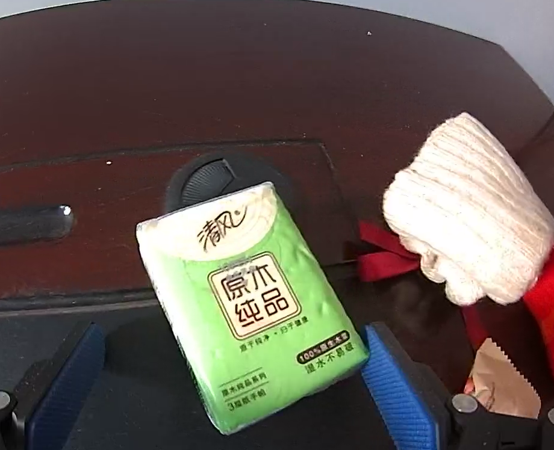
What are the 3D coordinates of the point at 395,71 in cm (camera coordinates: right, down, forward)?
(9.4, -11.6, 25.8)

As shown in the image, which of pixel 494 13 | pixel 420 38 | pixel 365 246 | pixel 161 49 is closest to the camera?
pixel 365 246

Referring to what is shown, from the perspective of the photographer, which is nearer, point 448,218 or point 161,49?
point 448,218

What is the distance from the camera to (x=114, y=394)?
0.351 feet

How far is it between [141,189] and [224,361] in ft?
0.30

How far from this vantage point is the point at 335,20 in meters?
0.29

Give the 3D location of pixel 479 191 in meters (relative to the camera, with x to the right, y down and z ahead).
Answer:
(0.077, -0.012, 0.124)

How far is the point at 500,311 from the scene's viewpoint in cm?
16.1

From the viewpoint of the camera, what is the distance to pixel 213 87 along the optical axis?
0.20 meters

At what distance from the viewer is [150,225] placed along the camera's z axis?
111 mm

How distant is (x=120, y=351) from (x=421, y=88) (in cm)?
26.3

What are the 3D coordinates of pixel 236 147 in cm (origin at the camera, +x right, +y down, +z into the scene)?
(-2.0, -3.8, 17.8)

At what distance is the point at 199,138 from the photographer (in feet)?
0.58

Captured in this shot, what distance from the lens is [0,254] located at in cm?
12.1

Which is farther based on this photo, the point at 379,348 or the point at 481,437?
the point at 379,348

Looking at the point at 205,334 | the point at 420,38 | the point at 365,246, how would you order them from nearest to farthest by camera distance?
the point at 205,334
the point at 365,246
the point at 420,38

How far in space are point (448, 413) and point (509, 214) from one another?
0.08 m

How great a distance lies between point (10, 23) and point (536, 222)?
36.6 cm

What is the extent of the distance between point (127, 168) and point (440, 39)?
1.125 feet

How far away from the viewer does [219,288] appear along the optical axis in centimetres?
10.6

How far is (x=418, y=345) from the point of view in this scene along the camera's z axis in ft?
0.47

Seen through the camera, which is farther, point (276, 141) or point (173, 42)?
point (173, 42)

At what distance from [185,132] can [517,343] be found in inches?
7.95
